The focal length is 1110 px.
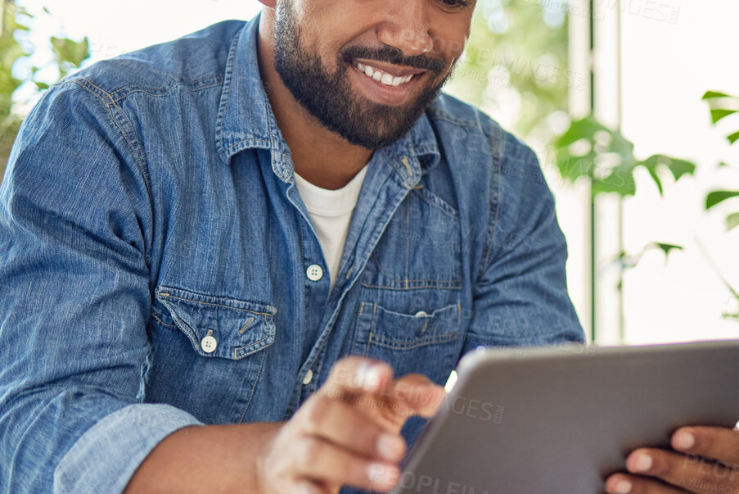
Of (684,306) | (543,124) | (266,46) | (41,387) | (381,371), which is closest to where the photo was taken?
(381,371)

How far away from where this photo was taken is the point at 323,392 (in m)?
0.77

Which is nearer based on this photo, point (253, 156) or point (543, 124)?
point (253, 156)

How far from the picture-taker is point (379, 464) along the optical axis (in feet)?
2.41

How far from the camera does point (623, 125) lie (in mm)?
3574

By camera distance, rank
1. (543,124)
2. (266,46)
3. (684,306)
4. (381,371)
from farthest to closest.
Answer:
(543,124), (684,306), (266,46), (381,371)

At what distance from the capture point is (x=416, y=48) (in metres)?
1.26

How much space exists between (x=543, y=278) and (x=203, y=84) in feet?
1.53

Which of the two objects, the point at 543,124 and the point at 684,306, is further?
the point at 543,124

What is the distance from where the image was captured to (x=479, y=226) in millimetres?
1361

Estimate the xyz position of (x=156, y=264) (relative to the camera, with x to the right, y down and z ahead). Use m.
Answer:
(-0.21, 0.02, 1.14)

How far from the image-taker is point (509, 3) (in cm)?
457

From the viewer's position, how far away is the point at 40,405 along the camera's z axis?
95 centimetres

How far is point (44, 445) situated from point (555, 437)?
42cm

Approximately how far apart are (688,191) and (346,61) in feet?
7.80

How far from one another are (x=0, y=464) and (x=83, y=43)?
1189mm

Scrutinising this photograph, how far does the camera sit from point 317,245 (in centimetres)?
124

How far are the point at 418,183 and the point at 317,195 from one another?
124 mm

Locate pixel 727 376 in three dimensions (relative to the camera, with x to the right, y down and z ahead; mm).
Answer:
(297, 107, 903)

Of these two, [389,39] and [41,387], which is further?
[389,39]

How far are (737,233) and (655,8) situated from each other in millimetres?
785

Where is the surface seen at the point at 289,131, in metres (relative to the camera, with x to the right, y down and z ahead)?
(-0.09, -0.14, 1.33)

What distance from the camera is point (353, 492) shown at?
4.22 ft
